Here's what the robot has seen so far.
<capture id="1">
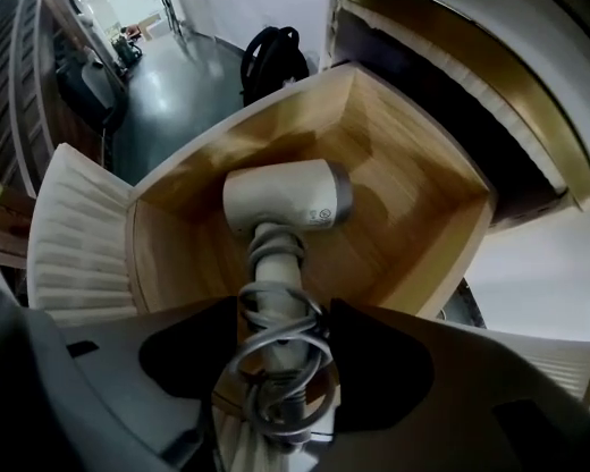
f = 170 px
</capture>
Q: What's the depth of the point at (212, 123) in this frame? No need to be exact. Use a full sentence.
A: Looking through the camera, the point at (212, 123) is about 0.90m away.
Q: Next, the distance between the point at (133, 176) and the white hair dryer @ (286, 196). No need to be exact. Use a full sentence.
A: A string stretched from the point at (133, 176) to the white hair dryer @ (286, 196) would measure 1.24m.
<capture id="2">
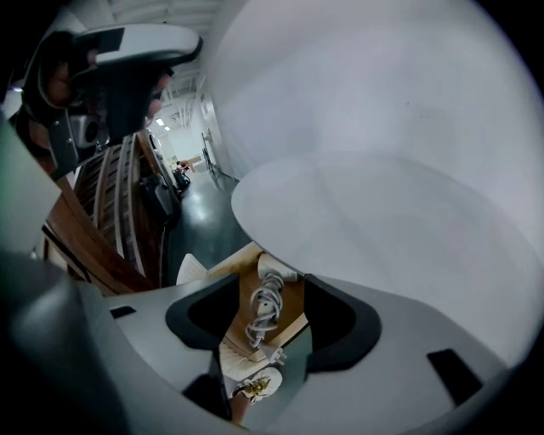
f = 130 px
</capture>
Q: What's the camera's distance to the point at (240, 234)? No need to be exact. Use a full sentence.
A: The estimated depth of the point at (240, 234) from the camera is 1.32m.
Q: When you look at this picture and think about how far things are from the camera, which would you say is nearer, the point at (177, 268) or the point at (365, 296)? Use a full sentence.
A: Checking the point at (177, 268) against the point at (365, 296), the one with less depth is the point at (365, 296).
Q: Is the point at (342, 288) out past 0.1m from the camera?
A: nope
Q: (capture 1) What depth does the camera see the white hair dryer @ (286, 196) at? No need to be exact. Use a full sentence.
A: The white hair dryer @ (286, 196) sits 0.15m from the camera.
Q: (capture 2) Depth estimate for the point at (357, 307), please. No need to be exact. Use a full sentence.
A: The point at (357, 307) appears at a camera distance of 0.04m.
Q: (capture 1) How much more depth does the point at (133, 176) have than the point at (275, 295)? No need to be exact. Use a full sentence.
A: The additional distance from the camera to the point at (133, 176), beyond the point at (275, 295), is 0.68m.
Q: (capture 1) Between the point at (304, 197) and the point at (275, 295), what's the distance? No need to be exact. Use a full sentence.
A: The point at (304, 197) and the point at (275, 295) sit about 0.09m from each other.
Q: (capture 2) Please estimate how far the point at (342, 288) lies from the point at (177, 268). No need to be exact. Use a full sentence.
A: The point at (342, 288) and the point at (177, 268) are 1.42m apart.
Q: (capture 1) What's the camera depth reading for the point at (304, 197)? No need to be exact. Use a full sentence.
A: Along the camera's viewing axis, the point at (304, 197) is 0.15m out.
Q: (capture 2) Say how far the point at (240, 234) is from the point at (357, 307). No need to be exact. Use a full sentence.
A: distance from the point at (240, 234) to the point at (357, 307) is roughly 1.33m
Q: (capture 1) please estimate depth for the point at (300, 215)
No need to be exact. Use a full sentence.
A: The distance between the lens and the point at (300, 215) is 0.15m.
